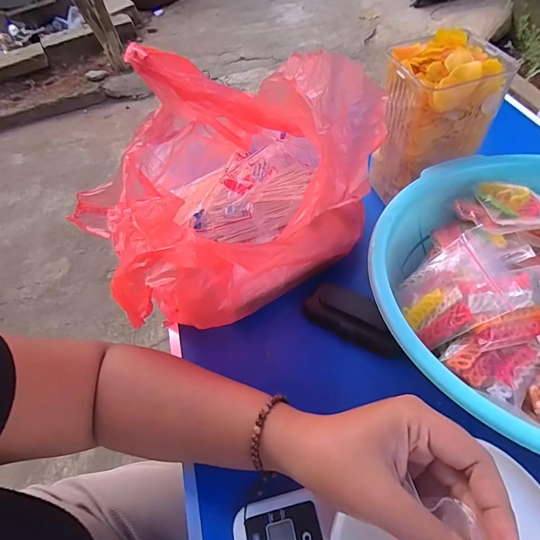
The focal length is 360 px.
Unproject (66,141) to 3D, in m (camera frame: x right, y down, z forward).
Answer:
(-0.979, -0.619, 1.747)

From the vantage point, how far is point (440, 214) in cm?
40.3

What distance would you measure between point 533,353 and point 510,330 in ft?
0.08

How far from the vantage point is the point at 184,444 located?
0.28 meters

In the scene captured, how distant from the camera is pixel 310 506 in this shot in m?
0.28

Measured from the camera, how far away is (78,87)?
6.435 feet

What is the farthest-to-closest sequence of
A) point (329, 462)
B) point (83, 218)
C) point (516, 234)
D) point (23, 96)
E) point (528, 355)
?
point (23, 96) > point (83, 218) > point (516, 234) > point (528, 355) > point (329, 462)

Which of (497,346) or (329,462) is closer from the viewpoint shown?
(329,462)

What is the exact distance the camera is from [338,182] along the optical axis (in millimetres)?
241

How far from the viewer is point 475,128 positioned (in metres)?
0.39

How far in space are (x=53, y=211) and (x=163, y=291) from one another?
140.7 centimetres

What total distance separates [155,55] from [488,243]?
0.32 metres

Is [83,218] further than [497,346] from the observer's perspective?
Yes

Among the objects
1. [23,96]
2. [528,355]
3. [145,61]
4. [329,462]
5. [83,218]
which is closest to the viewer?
[329,462]

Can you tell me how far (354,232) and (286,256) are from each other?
4.88 inches

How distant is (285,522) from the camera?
277 mm

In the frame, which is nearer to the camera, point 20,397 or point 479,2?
point 20,397

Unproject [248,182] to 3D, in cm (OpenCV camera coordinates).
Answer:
(-2.4, -9.5, 39.5)

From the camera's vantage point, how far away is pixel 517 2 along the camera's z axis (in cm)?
179.2

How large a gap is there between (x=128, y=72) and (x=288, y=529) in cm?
234.7

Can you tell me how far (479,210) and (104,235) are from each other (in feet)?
1.25

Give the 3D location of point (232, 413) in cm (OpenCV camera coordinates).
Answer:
(-2.8, 10.7, 27.1)

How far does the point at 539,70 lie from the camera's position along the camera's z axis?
173.1 cm
